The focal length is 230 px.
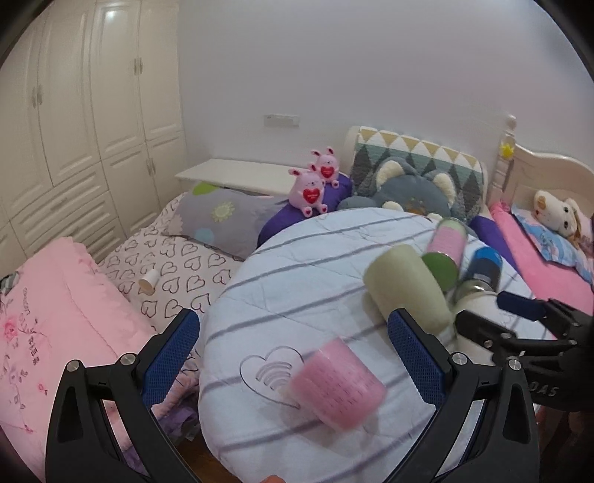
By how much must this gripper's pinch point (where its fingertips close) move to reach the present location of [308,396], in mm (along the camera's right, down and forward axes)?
(12, 79, 13)

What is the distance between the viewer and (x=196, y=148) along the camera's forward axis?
163.1 cm

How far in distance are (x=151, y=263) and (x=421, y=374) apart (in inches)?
44.00

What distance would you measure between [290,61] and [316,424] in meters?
1.445

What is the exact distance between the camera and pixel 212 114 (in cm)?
139.7

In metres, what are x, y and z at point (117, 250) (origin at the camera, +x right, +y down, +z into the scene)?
(-0.956, 0.035, 0.992)

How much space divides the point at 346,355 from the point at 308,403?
4.9cm

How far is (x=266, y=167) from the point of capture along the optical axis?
138.6cm

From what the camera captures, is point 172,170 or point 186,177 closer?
point 186,177

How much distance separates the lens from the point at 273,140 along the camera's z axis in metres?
1.335

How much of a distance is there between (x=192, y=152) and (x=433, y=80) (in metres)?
1.786

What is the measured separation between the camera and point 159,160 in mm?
1486

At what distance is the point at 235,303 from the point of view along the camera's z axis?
26.8cm

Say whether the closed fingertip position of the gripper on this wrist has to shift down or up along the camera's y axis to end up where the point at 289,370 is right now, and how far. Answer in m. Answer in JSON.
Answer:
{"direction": "down", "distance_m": 0.087}

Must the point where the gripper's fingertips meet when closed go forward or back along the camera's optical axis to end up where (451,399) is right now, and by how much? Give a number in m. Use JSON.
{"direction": "back", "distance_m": 0.087}

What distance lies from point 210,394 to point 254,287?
146 millimetres

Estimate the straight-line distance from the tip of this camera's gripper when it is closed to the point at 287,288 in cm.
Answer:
15.8

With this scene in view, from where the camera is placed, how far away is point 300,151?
1301mm

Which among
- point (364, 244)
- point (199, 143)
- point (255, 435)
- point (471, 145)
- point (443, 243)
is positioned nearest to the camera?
point (255, 435)

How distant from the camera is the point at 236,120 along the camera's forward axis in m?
1.353

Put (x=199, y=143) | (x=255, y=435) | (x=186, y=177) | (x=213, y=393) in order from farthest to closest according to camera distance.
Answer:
(x=199, y=143)
(x=186, y=177)
(x=213, y=393)
(x=255, y=435)

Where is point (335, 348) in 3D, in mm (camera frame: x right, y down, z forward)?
(33, 81, 164)

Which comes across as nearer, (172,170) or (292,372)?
(292,372)

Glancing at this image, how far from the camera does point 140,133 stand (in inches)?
49.17

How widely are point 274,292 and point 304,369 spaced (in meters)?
0.138

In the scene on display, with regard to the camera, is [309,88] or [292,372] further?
[309,88]

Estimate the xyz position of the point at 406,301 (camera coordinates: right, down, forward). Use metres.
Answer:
(0.116, 0.058, 0.207)
